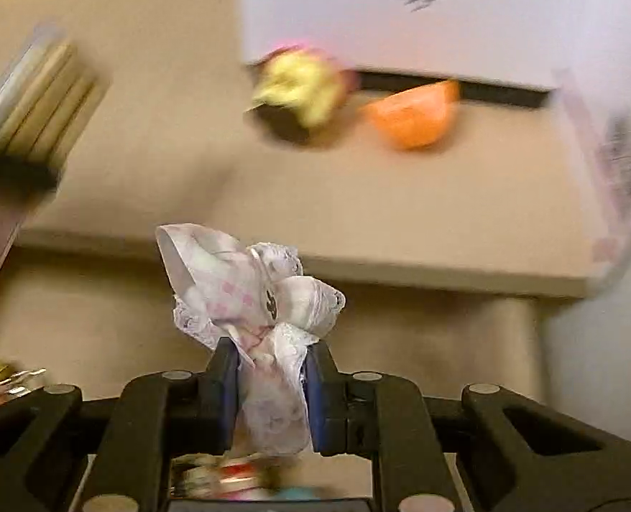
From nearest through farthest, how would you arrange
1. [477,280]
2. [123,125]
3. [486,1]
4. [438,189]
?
[486,1] → [477,280] → [438,189] → [123,125]

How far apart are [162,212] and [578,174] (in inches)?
9.56

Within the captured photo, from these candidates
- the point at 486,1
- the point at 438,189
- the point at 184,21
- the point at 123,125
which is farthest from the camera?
the point at 184,21

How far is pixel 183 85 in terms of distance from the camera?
1.177 ft

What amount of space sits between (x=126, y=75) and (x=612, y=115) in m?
0.330

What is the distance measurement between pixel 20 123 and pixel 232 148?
0.509 feet

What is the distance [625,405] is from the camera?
215mm

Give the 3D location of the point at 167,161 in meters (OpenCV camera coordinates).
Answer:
(-0.087, -0.056, 0.306)

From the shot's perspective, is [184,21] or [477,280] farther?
[184,21]

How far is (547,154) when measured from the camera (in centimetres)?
31.2

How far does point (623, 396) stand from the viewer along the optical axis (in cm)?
21.8

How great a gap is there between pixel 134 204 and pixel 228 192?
2.11 inches

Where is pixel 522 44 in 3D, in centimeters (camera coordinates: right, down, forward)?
(10.7, -10.6, 24.4)

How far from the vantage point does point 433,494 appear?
0.063 metres

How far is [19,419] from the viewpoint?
0.250ft

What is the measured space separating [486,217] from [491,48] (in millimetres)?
90

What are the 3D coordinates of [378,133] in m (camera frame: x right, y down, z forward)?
(0.039, -0.073, 0.318)

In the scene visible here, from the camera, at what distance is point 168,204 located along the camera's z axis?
0.284m

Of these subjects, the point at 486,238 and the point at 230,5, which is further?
the point at 230,5

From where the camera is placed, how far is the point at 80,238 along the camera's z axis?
0.272m

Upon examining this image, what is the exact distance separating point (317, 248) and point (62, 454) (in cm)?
20.2

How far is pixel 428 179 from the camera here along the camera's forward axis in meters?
0.298
